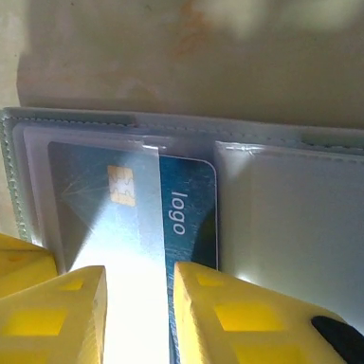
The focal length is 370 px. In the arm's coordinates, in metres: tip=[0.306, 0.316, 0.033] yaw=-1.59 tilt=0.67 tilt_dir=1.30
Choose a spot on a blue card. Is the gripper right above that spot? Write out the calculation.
Blue card: pixel (193, 203)
Where the gripper would land: (161, 263)
Gap right in the image ≈ 0.009 m
Gap up in the image ≈ 0.020 m
Image right, in the arm's axes = (cos(yaw), sin(yaw)) = (cos(-1.59), sin(-1.59)) = (-0.019, -1.000)
Image up, in the arm's axes = (-sin(yaw), cos(yaw)) = (1.000, -0.019)
Move = gap right × image right + gap up × image up = 0.009 × (-0.019, -1.000) + 0.020 × (1.000, -0.019) = (0.020, -0.009) m
Goal = tip + move = (0.306, 0.316) + (0.020, -0.009) = (0.326, 0.307) m
Length of the move = √(0.020² + (-0.009)²) = 0.022 m
Lined up (within 0.02 m)? 0.022 ≥ 0.02, so no
